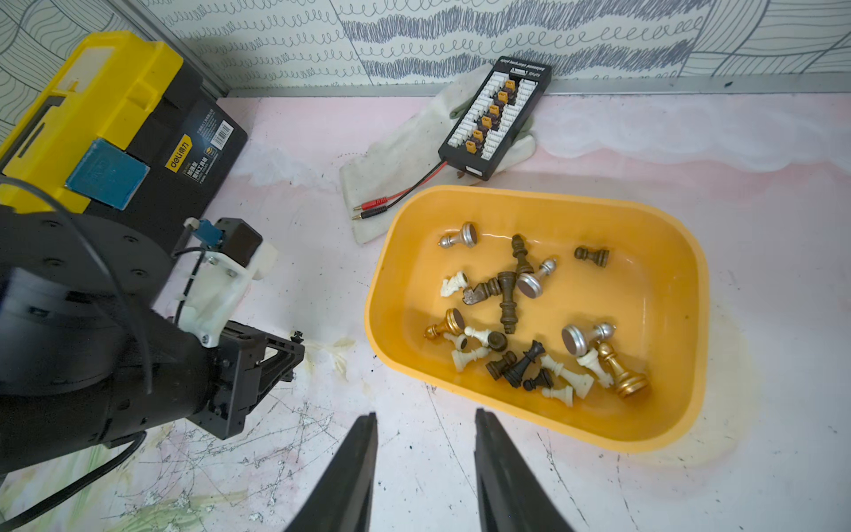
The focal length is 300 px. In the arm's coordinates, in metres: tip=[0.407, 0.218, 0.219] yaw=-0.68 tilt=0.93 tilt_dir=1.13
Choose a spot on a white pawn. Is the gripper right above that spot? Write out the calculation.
White pawn: at (580, 381)
Going straight down, the gripper lands at: (487, 416)
Gap right in the image: about 0.078 m
Gap up in the image: about 0.026 m
Image right, in the arm's axes = (cos(yaw), sin(yaw)) = (cos(-0.68), sin(-0.68)) = (0.778, -0.629)
Image up, in the arm's axes = (-sin(yaw), cos(yaw)) = (0.629, 0.778)
Move = gap right * image right + gap up * image up = 0.078 * (0.778, -0.629) + 0.026 * (0.629, 0.778) = (0.077, -0.029) m
New position = tip + move = (0.407, 0.218) + (0.077, -0.029) = (0.484, 0.189) m
Length of the move = sqrt(0.077^2 + (-0.029)^2) = 0.082 m
Lined up (within 0.02 m)? 0.082 >= 0.02, so no
